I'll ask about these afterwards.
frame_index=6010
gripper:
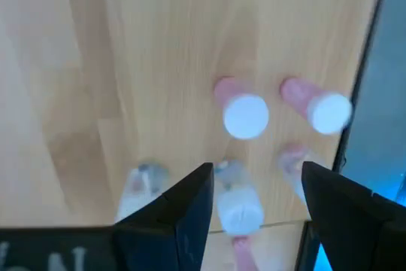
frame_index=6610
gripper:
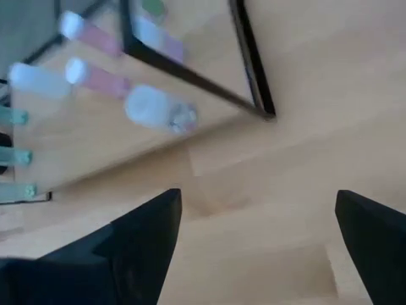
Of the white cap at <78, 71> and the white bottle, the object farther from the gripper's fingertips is the white bottle.
